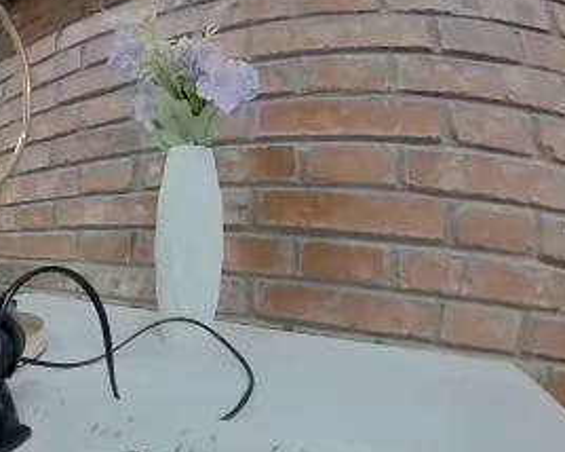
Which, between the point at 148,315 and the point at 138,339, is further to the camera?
the point at 148,315

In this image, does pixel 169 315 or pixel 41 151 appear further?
pixel 41 151

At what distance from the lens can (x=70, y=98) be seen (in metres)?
0.496

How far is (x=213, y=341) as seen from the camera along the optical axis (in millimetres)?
333

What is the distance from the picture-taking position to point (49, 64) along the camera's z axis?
0.509 meters

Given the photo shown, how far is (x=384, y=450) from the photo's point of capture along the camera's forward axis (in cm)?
18.8

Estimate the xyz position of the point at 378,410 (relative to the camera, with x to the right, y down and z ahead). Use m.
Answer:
(0.086, 0.138, 0.242)

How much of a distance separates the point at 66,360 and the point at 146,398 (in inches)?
4.25

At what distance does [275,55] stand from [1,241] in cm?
64.4

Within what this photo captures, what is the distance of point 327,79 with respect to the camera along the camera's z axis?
44.2 centimetres

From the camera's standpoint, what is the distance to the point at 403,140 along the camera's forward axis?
0.427 meters

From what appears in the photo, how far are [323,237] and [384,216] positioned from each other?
79 mm

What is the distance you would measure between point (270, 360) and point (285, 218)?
18.8 cm

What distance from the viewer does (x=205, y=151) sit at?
1.090 feet

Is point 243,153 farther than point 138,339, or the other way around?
point 243,153

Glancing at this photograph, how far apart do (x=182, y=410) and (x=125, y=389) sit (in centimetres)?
5.4

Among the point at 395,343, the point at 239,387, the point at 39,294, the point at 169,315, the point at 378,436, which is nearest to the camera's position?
the point at 378,436

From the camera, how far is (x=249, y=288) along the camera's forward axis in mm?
441

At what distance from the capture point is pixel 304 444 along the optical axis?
0.182m

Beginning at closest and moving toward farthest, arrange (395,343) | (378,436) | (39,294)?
(378,436), (395,343), (39,294)

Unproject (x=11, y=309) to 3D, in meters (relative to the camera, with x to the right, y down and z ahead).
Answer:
(-0.114, 0.032, 0.100)

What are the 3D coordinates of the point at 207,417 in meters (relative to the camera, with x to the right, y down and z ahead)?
(-0.043, 0.130, 0.192)

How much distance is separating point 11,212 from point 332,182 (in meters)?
0.613
